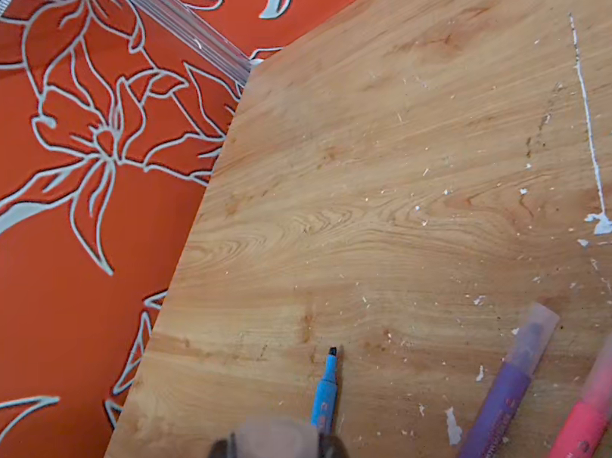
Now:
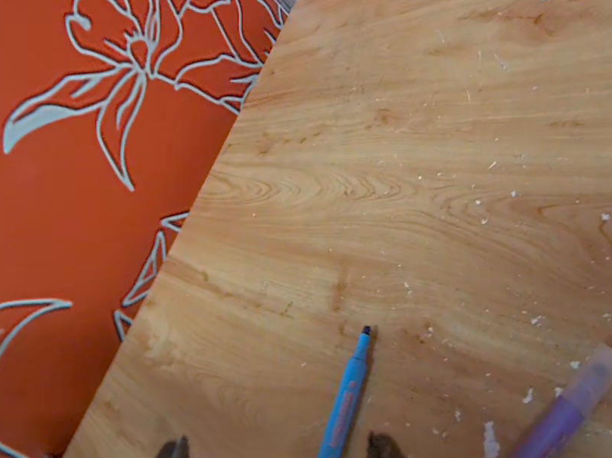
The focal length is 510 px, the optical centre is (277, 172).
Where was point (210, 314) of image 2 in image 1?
[193, 378]
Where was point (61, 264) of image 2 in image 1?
[45, 358]
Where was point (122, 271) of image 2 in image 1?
[109, 358]
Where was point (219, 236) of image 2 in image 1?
[196, 301]
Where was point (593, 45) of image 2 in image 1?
[494, 49]
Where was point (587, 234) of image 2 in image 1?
[510, 211]
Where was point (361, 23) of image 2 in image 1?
[306, 79]
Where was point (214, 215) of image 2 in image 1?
[191, 283]
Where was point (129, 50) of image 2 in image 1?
[96, 141]
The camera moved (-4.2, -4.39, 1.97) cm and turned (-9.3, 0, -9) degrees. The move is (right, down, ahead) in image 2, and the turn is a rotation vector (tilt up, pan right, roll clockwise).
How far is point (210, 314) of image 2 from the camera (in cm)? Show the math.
Match in image 1: (193, 378)
Lens distortion: small, but non-square pixels can throw off triangulation
Depth by eye ~ 55.5 cm
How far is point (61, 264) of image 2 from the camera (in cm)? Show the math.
Match in image 1: (45, 358)
Lens distortion: small, but non-square pixels can throw off triangulation
Depth by eye ~ 65.5 cm
